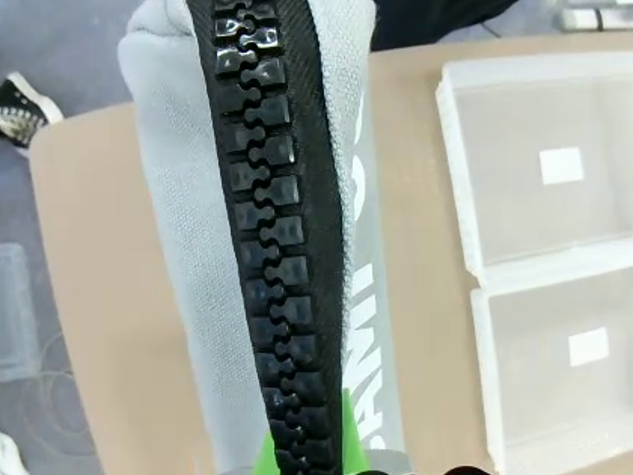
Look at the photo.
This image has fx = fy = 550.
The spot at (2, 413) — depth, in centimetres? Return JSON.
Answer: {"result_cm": 138.0}
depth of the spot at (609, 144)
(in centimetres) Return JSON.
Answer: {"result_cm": 55.9}
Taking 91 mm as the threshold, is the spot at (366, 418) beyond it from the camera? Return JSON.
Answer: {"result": true}
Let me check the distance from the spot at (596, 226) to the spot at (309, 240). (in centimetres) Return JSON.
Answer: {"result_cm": 56.2}
